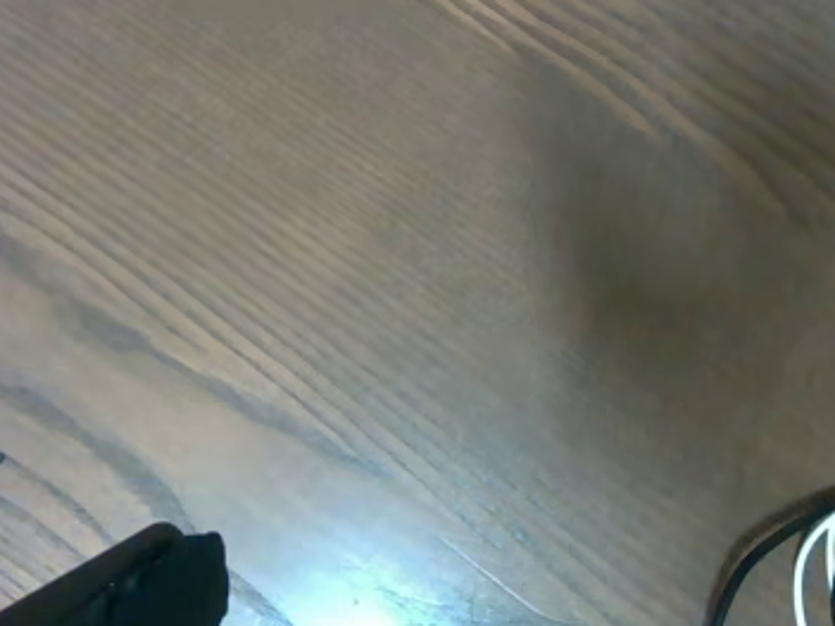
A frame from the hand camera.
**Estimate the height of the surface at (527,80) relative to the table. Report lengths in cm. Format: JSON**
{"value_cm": 0.0}

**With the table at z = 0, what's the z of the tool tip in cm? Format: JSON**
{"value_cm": 21.5}

